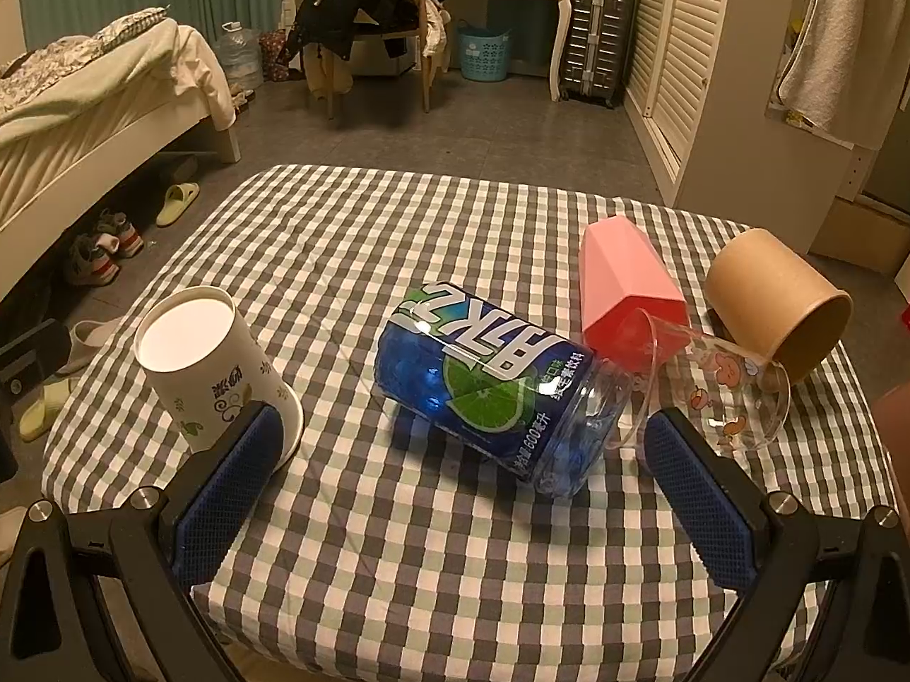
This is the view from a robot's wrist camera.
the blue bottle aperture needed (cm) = 5.8
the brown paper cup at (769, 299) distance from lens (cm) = 21.6
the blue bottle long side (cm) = 10.8
